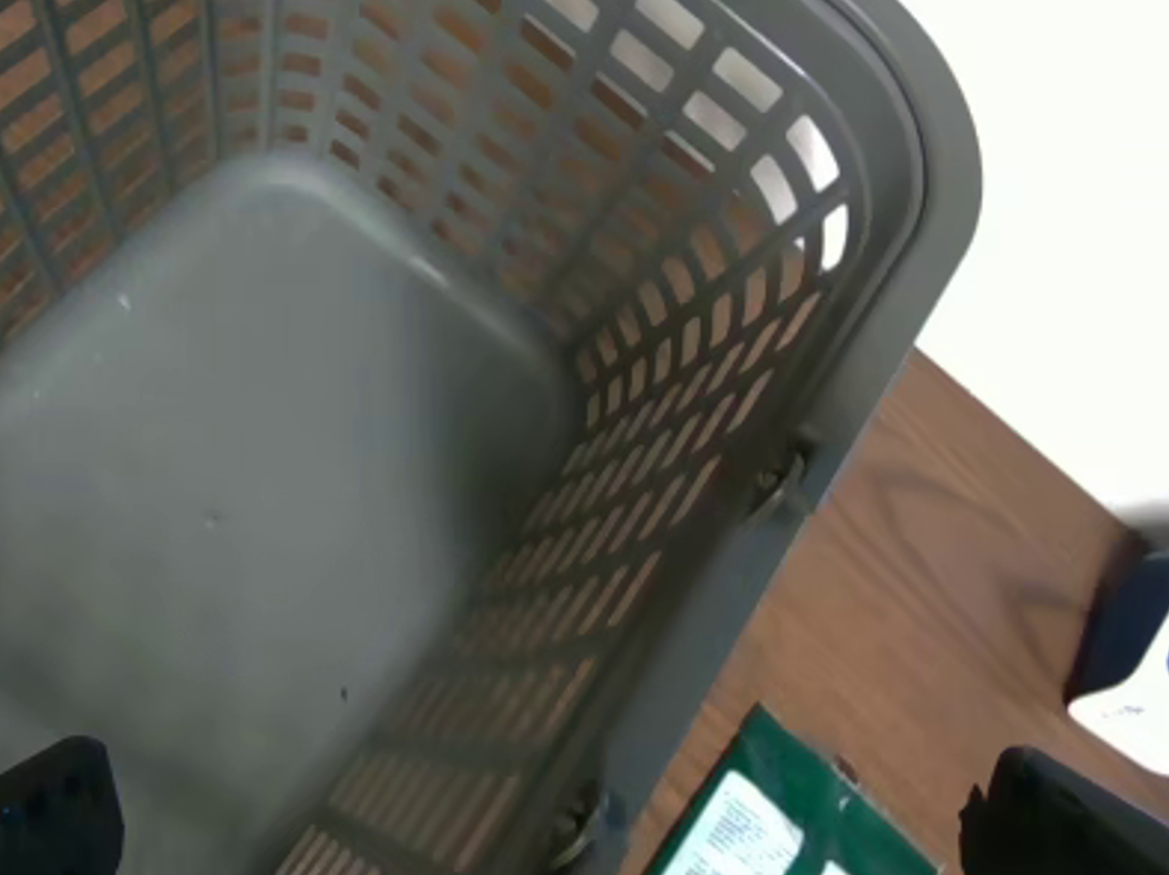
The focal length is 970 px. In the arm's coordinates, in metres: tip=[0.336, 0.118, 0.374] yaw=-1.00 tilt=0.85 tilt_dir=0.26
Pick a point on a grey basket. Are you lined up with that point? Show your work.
Grey basket: pixel (479, 206)
Where the gripper would land if lowered vertically: (274, 796)
Gap right in the image: about 0.064 m
Gap up in the image: about 0.272 m
Image right, in the arm's axes = (cos(yaw), sin(yaw)) = (cos(-1.00), sin(-1.00)) = (0.540, -0.841)
Image up, in the arm's axes = (-sin(yaw), cos(yaw)) = (0.841, 0.540)
Move = gap right * image right + gap up * image up = 0.064 * (0.540, -0.841) + 0.272 * (0.841, 0.540) = (0.263, 0.093) m
Goal = tip + move = (0.336, 0.118) + (0.263, 0.093) = (0.599, 0.211) m
Distance to move = sqrt(0.263^2 + 0.093^2) = 0.279 m
Lined up (within 0.02 m)? 0.279 >= 0.02, so no
